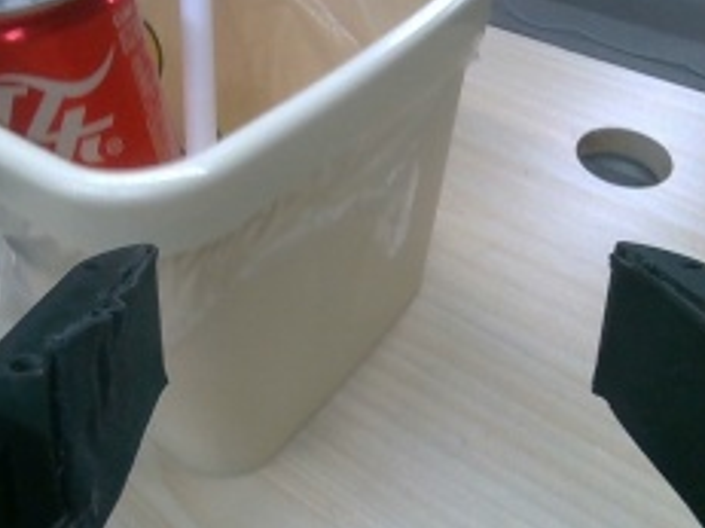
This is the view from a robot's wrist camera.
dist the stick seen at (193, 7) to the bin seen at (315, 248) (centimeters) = 11
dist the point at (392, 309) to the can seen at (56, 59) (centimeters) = 16
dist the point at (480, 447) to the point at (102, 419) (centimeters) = 20
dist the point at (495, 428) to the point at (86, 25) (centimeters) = 20
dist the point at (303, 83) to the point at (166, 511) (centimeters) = 18
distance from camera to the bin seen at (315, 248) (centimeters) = 18
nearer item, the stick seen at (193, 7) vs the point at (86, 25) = point at (86, 25)
